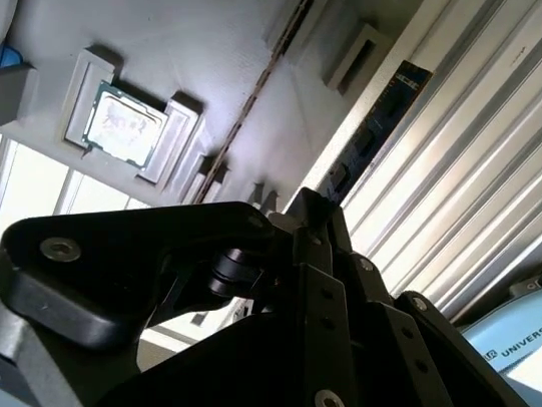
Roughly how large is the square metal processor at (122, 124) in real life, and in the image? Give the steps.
Real span ≈ 3.5 cm
Edges: (109, 153), (136, 98)
Apparent span = √((136 − 109)² + (153 − 98)²) = 61 px
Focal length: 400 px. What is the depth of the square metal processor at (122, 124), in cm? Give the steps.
Distance from the camera = focal length × real span ÷ apparent span = 400 × 3.5 ÷ 61 = 23.0 cm
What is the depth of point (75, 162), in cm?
23.7
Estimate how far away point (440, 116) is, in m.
0.236
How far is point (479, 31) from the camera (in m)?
0.214
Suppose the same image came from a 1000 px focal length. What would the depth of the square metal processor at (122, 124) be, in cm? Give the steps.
Distance from the camera = focal length × real span ÷ apparent span = 1000 × 3.5 ÷ 61 = 57.4 cm
